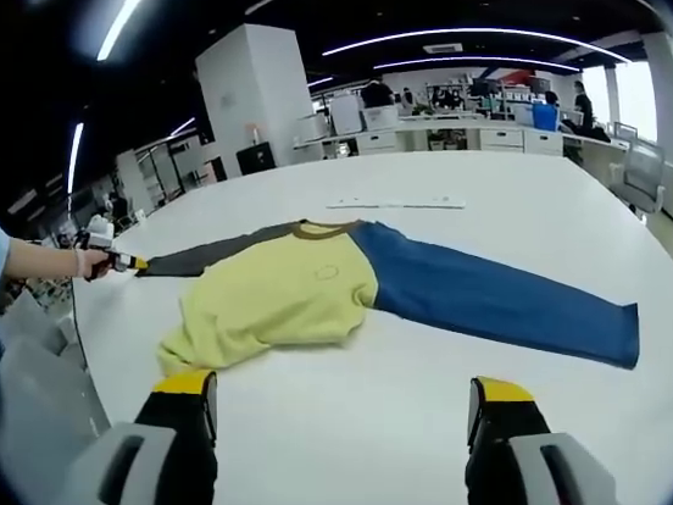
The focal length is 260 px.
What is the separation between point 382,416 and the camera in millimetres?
159

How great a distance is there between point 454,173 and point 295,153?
2535 mm

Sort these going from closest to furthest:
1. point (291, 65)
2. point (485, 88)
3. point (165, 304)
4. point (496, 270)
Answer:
1. point (496, 270)
2. point (165, 304)
3. point (291, 65)
4. point (485, 88)

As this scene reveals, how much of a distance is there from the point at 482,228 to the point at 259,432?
39.1cm

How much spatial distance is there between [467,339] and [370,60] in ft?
21.569

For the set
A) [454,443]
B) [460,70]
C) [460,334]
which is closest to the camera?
[454,443]

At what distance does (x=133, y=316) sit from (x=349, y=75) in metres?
6.545

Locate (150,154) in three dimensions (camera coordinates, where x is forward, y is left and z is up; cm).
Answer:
(447.9, 428.1, 228.5)

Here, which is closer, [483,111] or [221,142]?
[221,142]

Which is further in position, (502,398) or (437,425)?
(437,425)

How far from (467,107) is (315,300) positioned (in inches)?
231.42

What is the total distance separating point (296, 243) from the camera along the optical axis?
0.429m

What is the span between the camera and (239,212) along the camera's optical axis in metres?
0.719

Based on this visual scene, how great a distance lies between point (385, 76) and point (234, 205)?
6.240m

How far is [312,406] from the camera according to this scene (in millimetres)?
178

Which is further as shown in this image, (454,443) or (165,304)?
(165,304)

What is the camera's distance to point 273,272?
360mm

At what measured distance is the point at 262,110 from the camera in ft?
7.966

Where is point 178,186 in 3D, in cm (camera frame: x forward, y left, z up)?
(511.4, 372.2, 158.4)

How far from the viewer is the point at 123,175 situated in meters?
4.021

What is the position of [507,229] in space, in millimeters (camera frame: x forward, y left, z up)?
(335, -265, 36)

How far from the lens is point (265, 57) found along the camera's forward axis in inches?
89.05

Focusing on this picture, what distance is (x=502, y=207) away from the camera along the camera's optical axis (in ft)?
1.315
